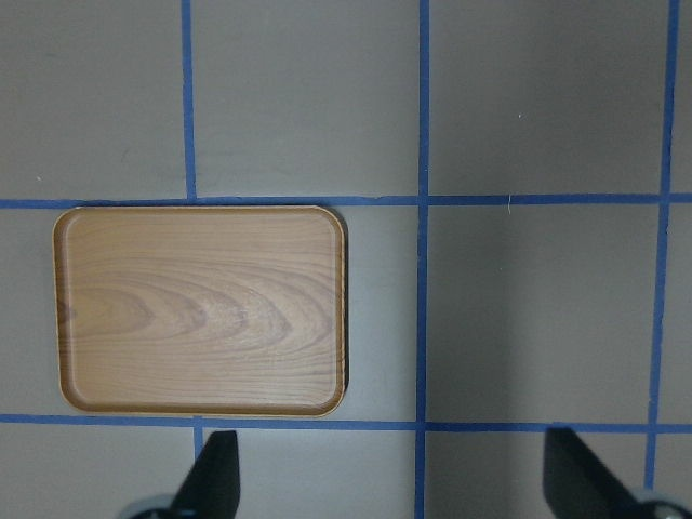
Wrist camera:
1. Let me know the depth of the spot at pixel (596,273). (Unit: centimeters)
51.2 cm
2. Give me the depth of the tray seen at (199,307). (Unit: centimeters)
53.5 cm
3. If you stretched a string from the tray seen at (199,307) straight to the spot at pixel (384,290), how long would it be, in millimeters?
198 mm
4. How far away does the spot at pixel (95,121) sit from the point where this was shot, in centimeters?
52.5 cm
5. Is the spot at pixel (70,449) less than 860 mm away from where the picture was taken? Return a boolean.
True
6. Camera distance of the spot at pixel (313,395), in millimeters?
536 mm
